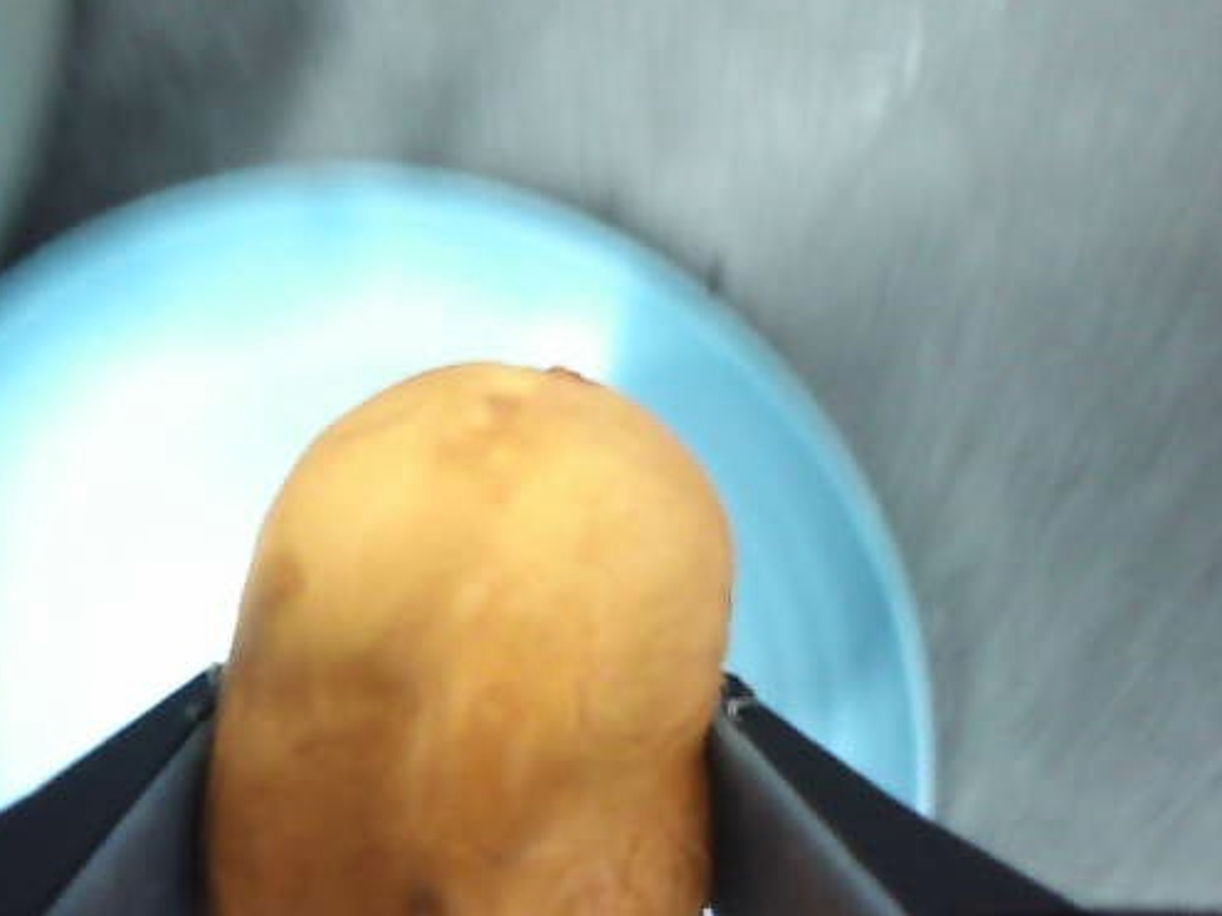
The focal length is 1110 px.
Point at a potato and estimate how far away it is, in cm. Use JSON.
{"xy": [467, 719], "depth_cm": 9.5}
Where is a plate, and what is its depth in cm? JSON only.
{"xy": [25, 534], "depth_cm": 21.7}
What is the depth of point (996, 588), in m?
0.212
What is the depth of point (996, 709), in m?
0.210
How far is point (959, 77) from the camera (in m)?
0.219
